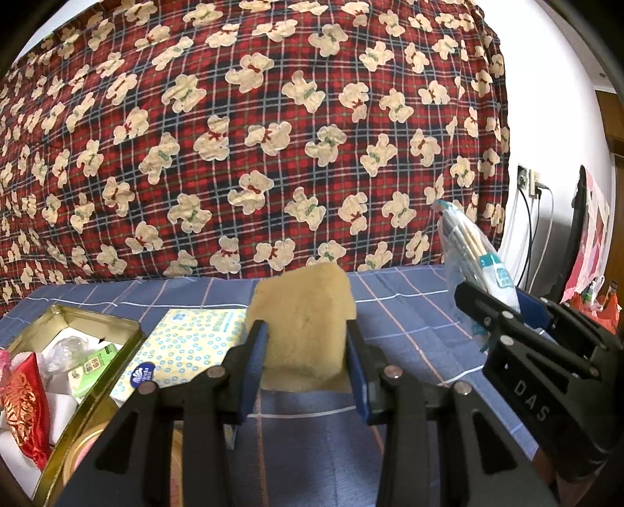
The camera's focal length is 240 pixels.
Question: Please compute the straight-line distance between the point at 452,289 and the tissue pack located at 187,347. Use inches.
Answer: 8

Question: Estimate depth: the point at 233,244. Use inches.
Answer: 16

Question: the depth at the tissue pack located at 187,347? Use inches.
Answer: 7

Question: the depth at the tan sponge block located at 304,328? Use inches.
Answer: 4

Question: Estimate depth: the point at 251,178. Use inches.
Answer: 14

